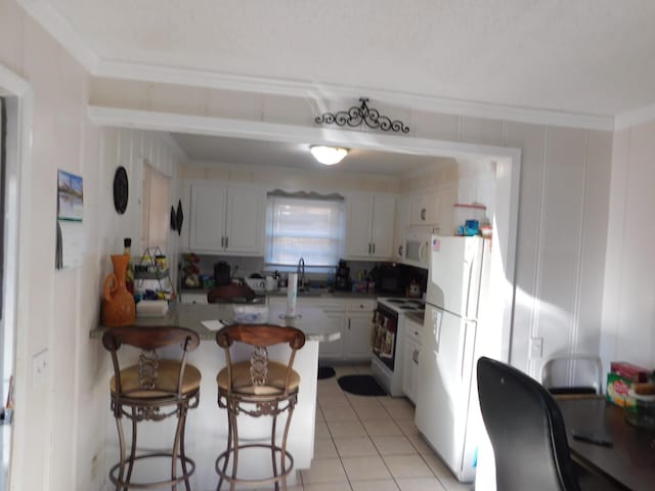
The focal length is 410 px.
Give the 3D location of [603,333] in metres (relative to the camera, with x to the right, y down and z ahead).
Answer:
(1.68, 0.54, 2.51)

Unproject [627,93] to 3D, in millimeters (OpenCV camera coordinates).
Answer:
(1504, -761, 2059)

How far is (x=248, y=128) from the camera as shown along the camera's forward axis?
2082mm

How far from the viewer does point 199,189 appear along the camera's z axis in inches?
183

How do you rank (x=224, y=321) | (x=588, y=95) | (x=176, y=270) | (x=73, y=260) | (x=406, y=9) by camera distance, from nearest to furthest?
(x=406, y=9)
(x=73, y=260)
(x=588, y=95)
(x=224, y=321)
(x=176, y=270)

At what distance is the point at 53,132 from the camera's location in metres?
1.59

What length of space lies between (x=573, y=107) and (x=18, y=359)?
2.83 m

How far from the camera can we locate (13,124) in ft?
4.37

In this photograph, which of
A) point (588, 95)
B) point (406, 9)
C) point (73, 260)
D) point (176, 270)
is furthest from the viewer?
point (176, 270)

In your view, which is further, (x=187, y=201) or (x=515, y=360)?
(x=187, y=201)

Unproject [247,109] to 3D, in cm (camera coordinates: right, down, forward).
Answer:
(-41, -69, 210)

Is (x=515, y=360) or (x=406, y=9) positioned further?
(x=515, y=360)

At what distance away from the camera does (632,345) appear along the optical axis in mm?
2271

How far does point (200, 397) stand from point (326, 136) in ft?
5.56

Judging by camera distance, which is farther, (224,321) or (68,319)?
(224,321)

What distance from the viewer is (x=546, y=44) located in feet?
5.20

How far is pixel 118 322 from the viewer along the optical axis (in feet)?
7.36

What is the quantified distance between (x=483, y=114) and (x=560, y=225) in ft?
2.67

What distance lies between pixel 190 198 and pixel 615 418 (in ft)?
13.7

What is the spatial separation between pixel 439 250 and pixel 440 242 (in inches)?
2.2

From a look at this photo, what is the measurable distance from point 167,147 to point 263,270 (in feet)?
6.46

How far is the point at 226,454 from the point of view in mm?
2355

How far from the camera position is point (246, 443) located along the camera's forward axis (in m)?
2.56
